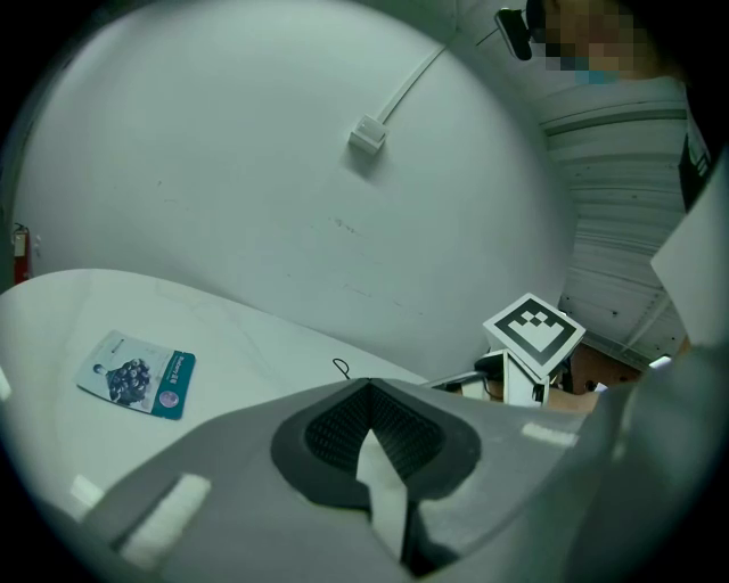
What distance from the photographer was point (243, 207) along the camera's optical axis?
14.20 inches

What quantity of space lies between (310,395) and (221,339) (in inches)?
11.87

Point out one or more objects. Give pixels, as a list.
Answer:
- packet [138,374]

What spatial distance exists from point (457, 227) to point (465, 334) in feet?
1.544

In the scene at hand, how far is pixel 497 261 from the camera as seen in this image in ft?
2.170

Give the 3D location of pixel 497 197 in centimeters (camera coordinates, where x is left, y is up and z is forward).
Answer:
(-56.5, 41.3, 57.7)

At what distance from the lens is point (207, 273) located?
37.1 centimetres

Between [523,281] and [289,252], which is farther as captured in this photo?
[523,281]

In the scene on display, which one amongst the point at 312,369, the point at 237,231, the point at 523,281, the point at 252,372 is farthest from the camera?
the point at 523,281

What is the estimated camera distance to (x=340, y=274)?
48.1 centimetres

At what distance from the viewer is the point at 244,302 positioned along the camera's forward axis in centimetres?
42.0

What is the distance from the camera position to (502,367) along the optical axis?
10.0 centimetres

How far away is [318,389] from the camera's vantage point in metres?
0.087

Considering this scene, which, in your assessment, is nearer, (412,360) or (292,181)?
(292,181)

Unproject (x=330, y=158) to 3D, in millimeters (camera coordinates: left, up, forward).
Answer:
(94, 362, 389)

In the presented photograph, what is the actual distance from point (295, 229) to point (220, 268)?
0.233 m

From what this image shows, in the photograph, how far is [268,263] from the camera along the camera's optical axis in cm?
41.7

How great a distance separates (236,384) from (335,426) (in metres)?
0.234
